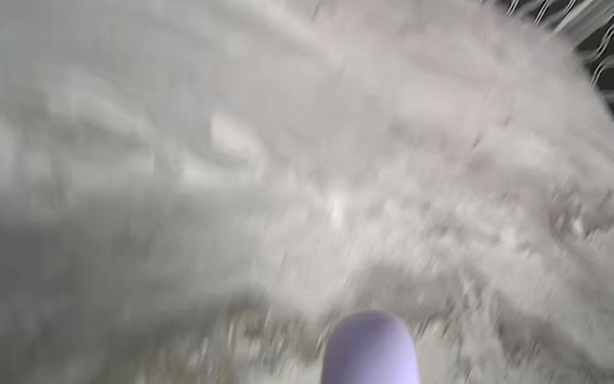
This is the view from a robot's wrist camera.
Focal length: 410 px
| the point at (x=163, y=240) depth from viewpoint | 19.9 cm |
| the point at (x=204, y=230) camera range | 20.9 cm |
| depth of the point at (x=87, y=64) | 22.2 cm |
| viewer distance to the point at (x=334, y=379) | 7.7 cm |
